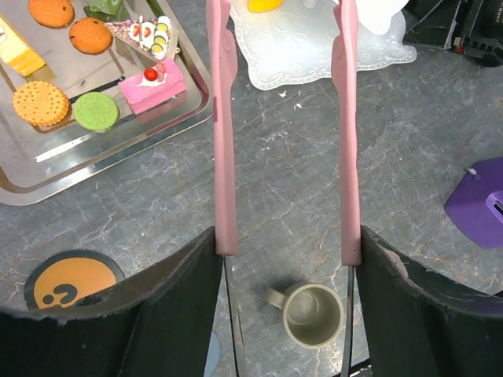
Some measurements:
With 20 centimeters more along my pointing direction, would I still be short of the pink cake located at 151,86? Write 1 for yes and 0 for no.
1
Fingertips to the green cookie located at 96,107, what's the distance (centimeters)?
approx. 32.5 centimeters
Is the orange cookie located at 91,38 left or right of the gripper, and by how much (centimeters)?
22.3 centimeters left
